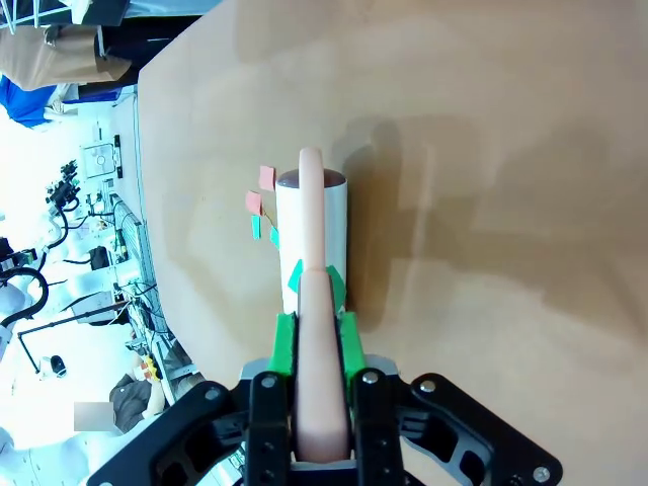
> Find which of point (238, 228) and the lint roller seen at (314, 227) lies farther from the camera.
I think point (238, 228).
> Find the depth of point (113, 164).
It's about 194.5 cm away.
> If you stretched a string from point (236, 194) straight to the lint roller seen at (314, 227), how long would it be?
Straight line: 22.3 cm.
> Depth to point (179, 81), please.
45.6 cm.
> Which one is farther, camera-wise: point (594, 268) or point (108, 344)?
My answer is point (108, 344).
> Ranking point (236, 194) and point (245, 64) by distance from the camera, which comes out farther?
That's point (236, 194).
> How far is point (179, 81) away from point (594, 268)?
About 52.2 cm, straight-line.
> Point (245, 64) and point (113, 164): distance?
I get 206.6 cm.
